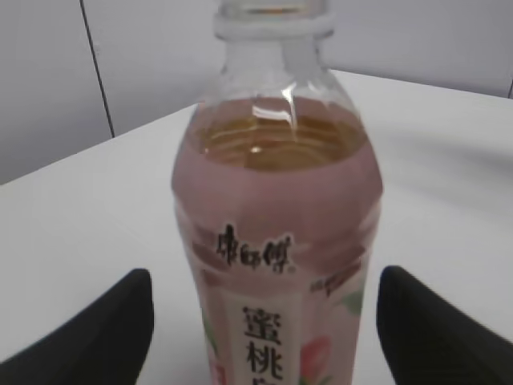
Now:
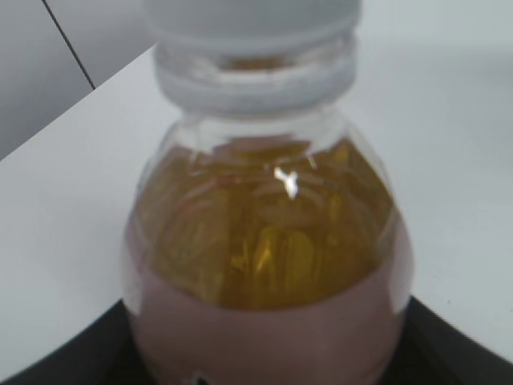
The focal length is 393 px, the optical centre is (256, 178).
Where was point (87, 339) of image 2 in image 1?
on the gripper
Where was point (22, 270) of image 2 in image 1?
[2, 278]
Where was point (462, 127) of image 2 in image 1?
[450, 221]
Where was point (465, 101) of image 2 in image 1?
[454, 201]
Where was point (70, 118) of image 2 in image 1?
[86, 155]
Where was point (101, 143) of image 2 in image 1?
[110, 180]
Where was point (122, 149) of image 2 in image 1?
[128, 188]
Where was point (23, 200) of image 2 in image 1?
[22, 216]
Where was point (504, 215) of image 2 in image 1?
[483, 303]
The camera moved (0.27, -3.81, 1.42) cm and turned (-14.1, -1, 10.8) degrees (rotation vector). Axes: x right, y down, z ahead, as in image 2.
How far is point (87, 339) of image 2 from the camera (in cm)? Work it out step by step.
In image 1: it moves with the camera, so can't triangulate
Depth by eye: about 8.0 cm
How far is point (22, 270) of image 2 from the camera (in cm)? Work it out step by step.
In image 1: (2, 278)
Lens distortion: small
Without the rotation = (2, 278) rotated by (14.1, 1, -10.8) degrees = (36, 222)
Shift in y = 222 - 270 = -48 px
Pixels from centre = 222 - 178 = 44 px
Depth = (focal length * move down - pixels from centre * move ahead) / shift = (393 * (-3.81) - 44 * 1.42) / (-48) = (-1497.33 - 62.48) / (-48) = -1559.81 / (-48) = 32.5 cm
